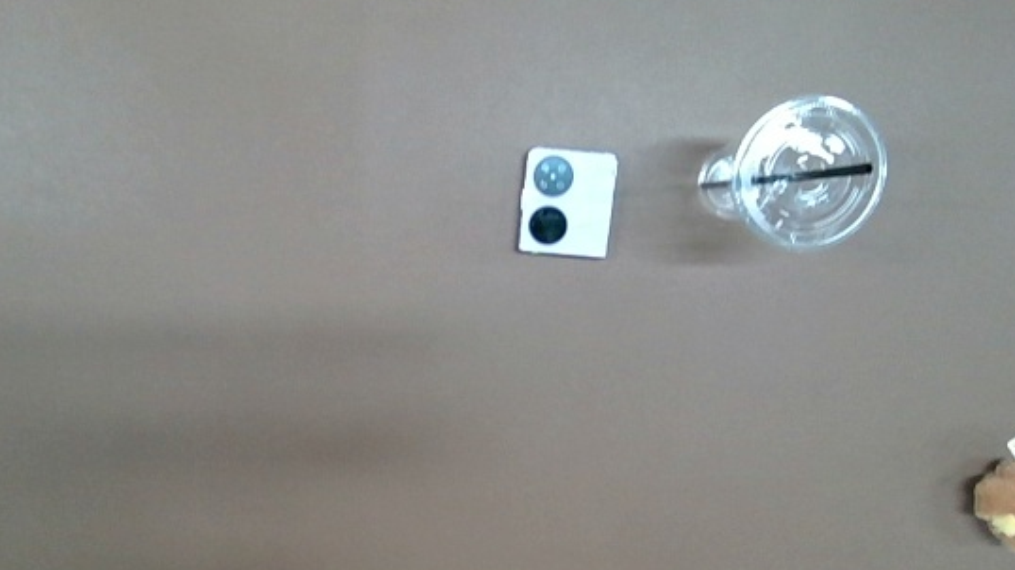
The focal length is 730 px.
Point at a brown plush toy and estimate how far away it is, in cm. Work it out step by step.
Location: (1010, 491)
Edge pixels: (1007, 461), (1007, 546)
Span in the image = 546 - 461 = 85 px
True span ~ 7.5 cm
Distance = focal length * true span / span in the image = 730 * 7.5 / 85 = 64.4 cm
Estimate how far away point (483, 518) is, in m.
0.68
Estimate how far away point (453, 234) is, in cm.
62.6
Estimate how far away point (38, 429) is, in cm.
68.2
